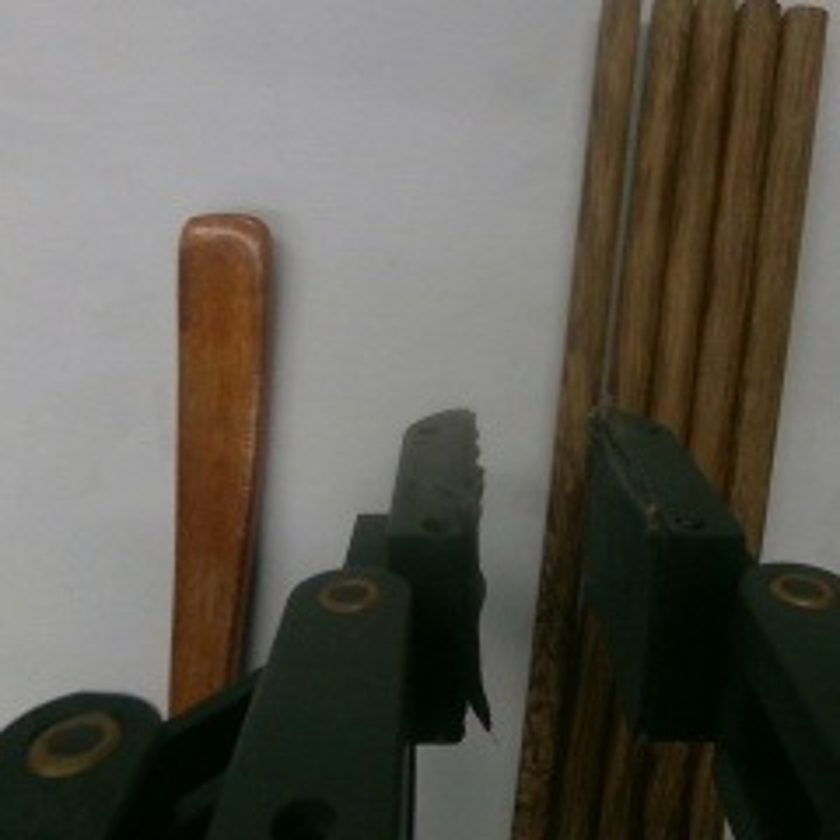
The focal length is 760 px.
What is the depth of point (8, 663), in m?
0.133
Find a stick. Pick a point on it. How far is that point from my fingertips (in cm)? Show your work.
Where the fingertips would meet: pixel (522, 466), depth ≈ 11.2 cm
Stick: pixel (229, 239), depth ≈ 12.7 cm
Ahead = object depth − fingertip depth = 12.7 − 11.2 = 1.5 cm
Right of the fingertips ≈ -4.8 cm
Down from the fingertips ≈ -3.7 cm
Straight-line distance = √(ahead² + right² + down²) = √(1.5² + (-4.8)² + (-3.7)²) = 6.2 cm
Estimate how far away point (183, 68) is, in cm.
14.0
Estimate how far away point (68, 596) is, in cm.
13.3
